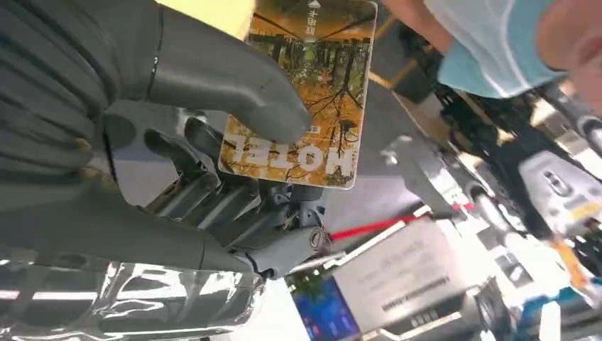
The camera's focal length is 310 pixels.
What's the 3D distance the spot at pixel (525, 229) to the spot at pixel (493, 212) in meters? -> 0.17 m.
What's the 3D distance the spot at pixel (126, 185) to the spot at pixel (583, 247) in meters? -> 2.56 m.
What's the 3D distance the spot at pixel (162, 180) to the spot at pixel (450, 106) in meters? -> 1.94 m.
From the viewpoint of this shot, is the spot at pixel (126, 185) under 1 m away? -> No.
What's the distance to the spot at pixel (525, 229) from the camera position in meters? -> 1.56 m.
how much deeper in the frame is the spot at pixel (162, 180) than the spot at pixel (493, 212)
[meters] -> 0.52 m.
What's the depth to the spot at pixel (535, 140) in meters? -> 1.56 m.
